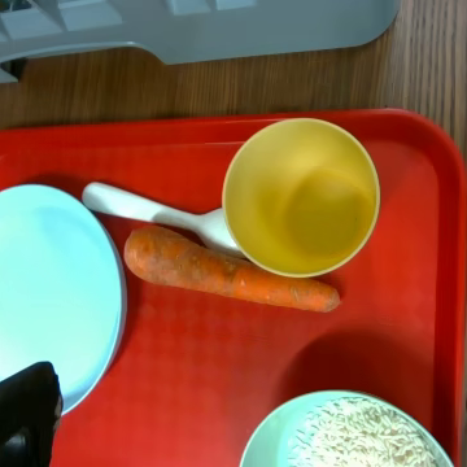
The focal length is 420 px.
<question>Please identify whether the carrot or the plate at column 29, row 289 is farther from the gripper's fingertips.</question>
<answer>plate</answer>
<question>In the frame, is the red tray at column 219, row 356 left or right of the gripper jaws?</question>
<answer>left</answer>
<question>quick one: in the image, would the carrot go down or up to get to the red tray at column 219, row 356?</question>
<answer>down</answer>
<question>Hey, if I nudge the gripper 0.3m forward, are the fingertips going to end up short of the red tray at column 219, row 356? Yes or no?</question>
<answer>no</answer>
